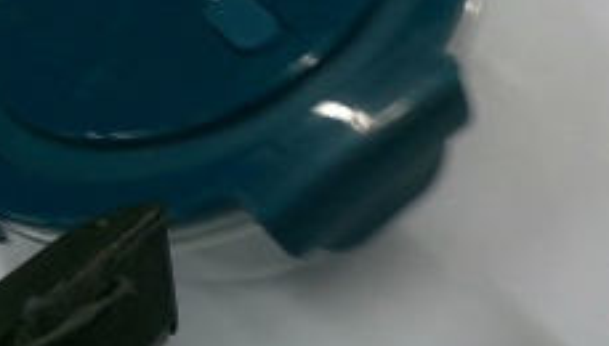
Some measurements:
Is the surface at x=17, y=296 at a shallower depth than the surface at x=490, y=182? Yes
Which is nearer to the camera, would you say: the surface at x=389, y=62 or the surface at x=519, y=262? The nearer one is the surface at x=389, y=62.
I want to know how far the surface at x=546, y=105 is from the camera. Estimated at 7.1 inches.
